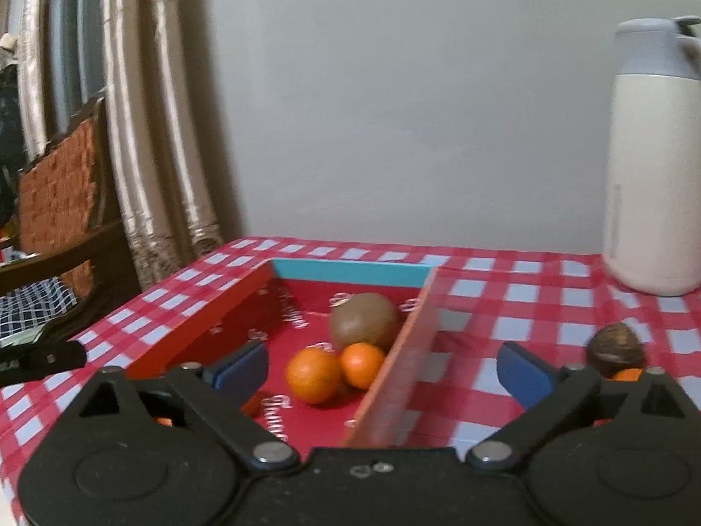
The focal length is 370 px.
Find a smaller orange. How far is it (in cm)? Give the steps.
Pixel: (362, 364)
Edge pixels: (348, 384), (369, 343)
Span in the image = sqrt((369 - 348)^2 + (384 - 343)^2) = 46 px
Physical span: about 3.1 cm
Depth = focal length * physical span / span in the image = 370 * 3.1 / 46 = 24.9 cm
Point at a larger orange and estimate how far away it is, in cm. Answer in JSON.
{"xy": [314, 376], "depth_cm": 22.0}
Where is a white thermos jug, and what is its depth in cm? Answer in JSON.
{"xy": [661, 158], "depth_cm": 24.1}
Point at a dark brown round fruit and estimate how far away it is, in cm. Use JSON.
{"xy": [616, 349], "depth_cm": 20.7}
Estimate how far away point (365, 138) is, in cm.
50.3
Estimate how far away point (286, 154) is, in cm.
57.5
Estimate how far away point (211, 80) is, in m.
0.588
